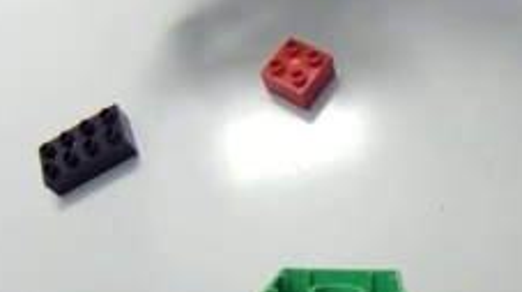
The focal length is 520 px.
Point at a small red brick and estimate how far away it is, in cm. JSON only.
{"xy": [297, 74], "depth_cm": 29.9}
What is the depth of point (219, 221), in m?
0.291
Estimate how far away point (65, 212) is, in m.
0.307
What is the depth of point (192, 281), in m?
0.279
